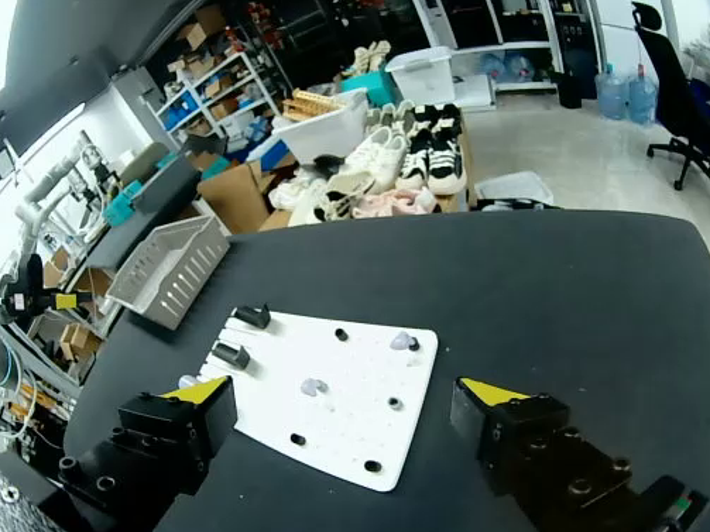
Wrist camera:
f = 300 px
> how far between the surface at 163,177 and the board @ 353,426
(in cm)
151.6 centimetres
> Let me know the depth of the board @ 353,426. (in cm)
24.3 centimetres
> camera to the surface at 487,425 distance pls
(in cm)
7.0 centimetres
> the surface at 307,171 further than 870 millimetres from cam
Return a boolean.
true
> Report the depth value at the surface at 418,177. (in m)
0.848 metres
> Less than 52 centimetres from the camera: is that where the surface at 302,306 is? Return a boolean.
true
